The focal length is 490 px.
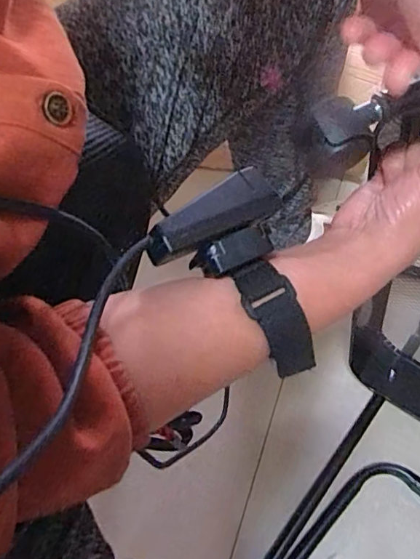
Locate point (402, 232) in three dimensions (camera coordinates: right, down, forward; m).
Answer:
(0.106, -0.026, 0.254)

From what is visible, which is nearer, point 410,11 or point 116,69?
point 410,11

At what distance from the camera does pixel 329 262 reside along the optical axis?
0.852 ft

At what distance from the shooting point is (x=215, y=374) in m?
0.242

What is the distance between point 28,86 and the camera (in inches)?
8.00

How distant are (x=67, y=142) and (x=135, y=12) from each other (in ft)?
0.663

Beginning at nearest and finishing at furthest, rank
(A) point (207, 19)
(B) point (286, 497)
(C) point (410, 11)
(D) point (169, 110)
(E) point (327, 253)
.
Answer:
(C) point (410, 11) → (E) point (327, 253) → (A) point (207, 19) → (D) point (169, 110) → (B) point (286, 497)

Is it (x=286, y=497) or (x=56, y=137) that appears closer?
(x=56, y=137)

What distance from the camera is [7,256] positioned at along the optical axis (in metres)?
0.219

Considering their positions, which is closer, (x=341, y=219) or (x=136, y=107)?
(x=341, y=219)

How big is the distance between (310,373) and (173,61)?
1.291 ft

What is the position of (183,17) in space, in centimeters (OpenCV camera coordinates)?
(-1.7, -18.8, 35.3)

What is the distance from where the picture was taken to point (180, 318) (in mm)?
239

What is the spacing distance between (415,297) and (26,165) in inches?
21.15

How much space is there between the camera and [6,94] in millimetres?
201

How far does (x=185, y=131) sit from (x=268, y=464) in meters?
0.374

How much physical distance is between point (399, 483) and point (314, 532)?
0.106m

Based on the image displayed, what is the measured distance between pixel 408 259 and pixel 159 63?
237 mm

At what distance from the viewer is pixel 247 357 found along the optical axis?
245 mm

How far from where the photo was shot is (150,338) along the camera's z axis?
233 millimetres

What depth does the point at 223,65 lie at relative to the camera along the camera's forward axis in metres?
0.366

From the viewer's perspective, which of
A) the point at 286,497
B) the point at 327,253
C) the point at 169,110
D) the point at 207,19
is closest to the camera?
the point at 327,253

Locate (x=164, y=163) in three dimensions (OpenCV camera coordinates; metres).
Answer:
(-0.034, -0.096, 0.413)
